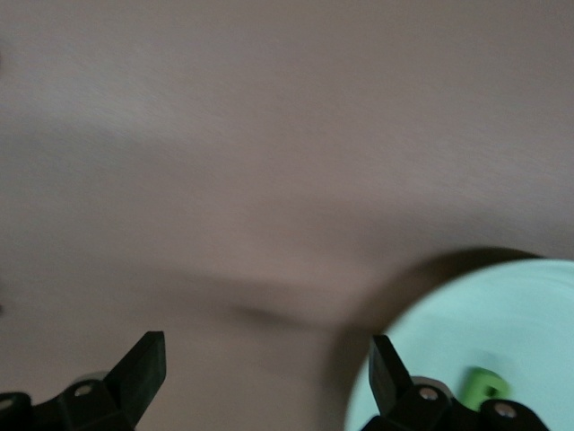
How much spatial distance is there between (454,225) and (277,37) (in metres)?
0.14

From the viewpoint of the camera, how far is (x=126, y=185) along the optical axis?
0.20m

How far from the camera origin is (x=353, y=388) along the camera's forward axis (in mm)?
215

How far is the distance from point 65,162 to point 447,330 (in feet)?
0.78

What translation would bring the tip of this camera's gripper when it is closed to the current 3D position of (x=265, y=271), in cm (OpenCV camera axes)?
(-0.4, -3.2, 4.0)

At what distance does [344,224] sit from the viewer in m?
0.20

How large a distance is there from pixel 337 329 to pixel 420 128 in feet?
0.41

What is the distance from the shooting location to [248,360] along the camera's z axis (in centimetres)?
21.2

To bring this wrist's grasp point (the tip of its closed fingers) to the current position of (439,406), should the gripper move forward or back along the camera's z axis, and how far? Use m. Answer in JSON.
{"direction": "back", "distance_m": 0.066}

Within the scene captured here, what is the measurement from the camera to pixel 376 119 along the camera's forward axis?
0.632ft

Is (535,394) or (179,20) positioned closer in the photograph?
(179,20)

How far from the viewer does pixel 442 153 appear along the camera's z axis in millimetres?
196

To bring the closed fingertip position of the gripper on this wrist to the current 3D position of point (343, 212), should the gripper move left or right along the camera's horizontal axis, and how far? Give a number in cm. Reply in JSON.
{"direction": "right", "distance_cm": 4.1}

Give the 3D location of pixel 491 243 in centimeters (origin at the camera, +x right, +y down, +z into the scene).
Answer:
(11.8, 1.4, 20.3)

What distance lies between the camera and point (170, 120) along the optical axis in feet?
0.63

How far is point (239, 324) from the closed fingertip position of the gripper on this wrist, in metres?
0.05

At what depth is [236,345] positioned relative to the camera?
0.21 meters

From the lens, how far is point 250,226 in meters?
0.20

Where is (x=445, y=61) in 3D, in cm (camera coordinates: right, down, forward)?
(8.5, -8.6, 18.9)

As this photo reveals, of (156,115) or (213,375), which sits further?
(213,375)

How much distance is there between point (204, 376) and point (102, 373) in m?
0.06

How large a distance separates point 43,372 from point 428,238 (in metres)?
0.25

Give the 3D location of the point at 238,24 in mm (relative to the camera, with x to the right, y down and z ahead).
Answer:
(-28, -104, 184)

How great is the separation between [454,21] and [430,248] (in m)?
0.12
